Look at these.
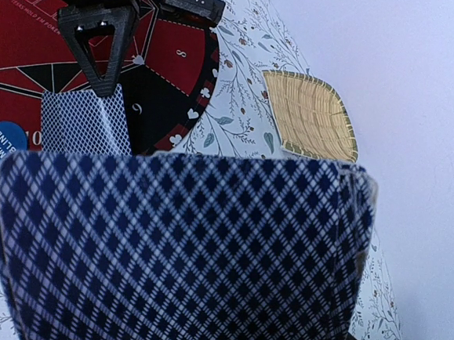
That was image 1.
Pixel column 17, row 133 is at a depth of 186 mm.
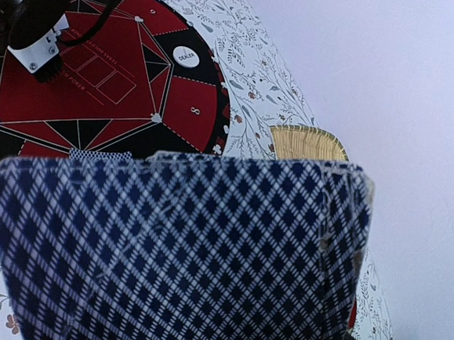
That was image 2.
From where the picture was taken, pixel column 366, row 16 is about 426 mm away.
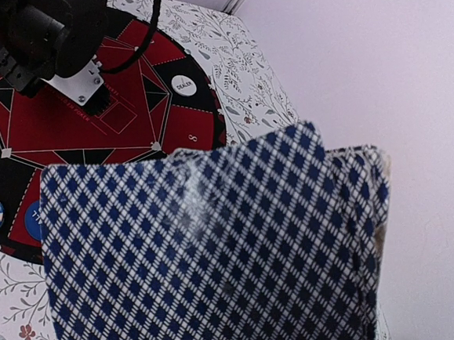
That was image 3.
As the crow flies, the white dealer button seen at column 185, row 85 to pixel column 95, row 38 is 282 mm.
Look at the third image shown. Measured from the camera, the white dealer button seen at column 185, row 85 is 445 mm away.
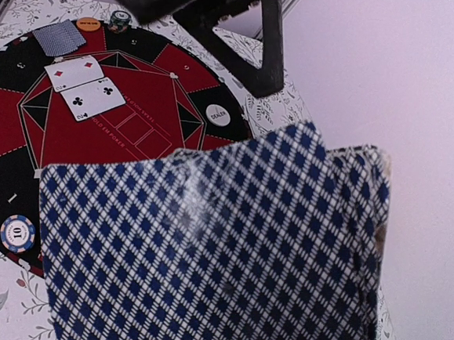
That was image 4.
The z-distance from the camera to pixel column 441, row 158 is 383 mm.
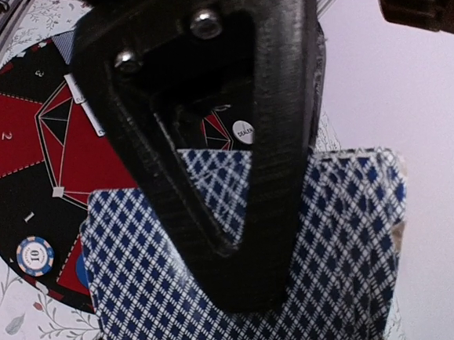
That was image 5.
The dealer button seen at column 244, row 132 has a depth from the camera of 448 mm.
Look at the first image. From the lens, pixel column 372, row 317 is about 393 mm away.
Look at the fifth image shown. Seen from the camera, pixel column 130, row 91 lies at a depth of 63 mm.
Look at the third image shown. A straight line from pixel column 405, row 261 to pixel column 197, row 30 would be 674 mm long.
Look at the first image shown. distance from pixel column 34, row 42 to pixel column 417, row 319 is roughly 804 mm
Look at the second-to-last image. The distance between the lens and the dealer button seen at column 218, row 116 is 460 mm.
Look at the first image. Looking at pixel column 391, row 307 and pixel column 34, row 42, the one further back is pixel column 391, row 307.
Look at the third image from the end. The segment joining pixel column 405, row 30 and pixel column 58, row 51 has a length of 543 mm.
